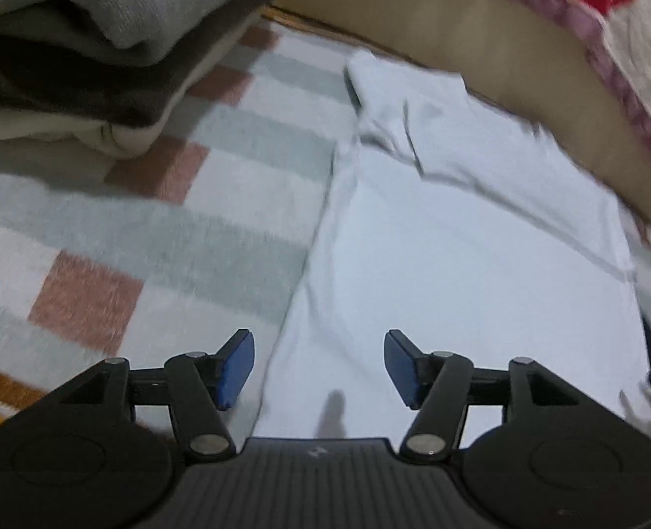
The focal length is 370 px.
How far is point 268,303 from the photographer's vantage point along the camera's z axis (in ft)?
0.78

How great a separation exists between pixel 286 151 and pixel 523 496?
308 mm

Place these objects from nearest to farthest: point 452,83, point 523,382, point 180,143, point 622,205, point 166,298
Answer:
point 523,382, point 166,298, point 180,143, point 452,83, point 622,205

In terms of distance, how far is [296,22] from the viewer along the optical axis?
466mm

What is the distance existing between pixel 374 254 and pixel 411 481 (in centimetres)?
23.4

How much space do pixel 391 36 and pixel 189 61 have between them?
39.4cm

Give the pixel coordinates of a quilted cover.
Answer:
(632, 45)

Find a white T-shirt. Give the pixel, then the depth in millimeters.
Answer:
(459,263), 306 millimeters

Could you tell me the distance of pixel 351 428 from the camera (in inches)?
8.22

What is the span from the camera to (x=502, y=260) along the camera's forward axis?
329mm

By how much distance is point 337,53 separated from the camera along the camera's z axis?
1.461 feet

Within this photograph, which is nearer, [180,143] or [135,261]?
[135,261]

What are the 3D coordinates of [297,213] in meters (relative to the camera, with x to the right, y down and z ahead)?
(-0.022, -0.039, 0.281)

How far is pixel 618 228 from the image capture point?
18.03 inches

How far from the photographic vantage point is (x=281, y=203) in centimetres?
28.1

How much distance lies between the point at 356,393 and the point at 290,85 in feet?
1.04

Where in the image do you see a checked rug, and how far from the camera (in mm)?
[123, 223], 228 mm

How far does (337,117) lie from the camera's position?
14.29 inches

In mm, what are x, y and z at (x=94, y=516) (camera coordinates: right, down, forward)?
(-34, 39, 37)

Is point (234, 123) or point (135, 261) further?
point (234, 123)
